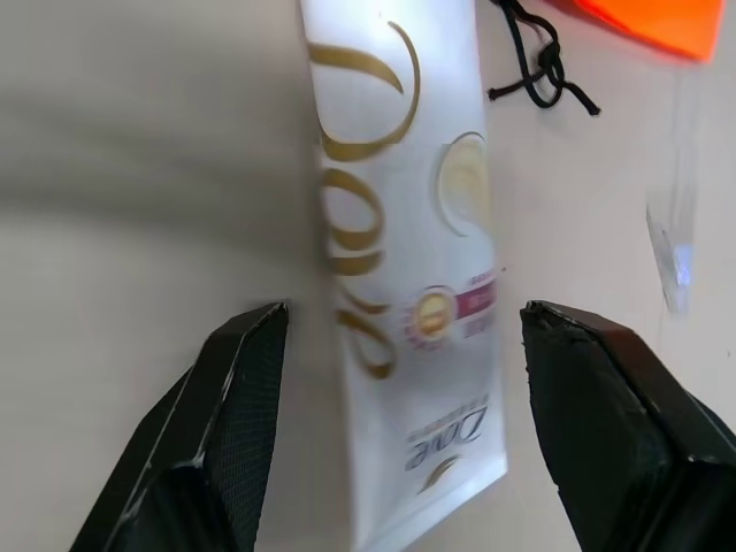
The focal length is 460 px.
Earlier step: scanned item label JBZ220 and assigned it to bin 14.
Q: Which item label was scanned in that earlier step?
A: JBZ220
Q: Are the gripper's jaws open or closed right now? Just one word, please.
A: Open
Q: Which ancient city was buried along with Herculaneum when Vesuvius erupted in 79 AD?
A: Pompeii
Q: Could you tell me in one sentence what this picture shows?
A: A white Dove tube with gold swirls lies on a pale surface between two black gripper jaws, with a knotted black cord and part of something bright orange near the top.
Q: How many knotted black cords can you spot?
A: Just one
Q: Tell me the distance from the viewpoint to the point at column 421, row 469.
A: 11.4 centimeters.
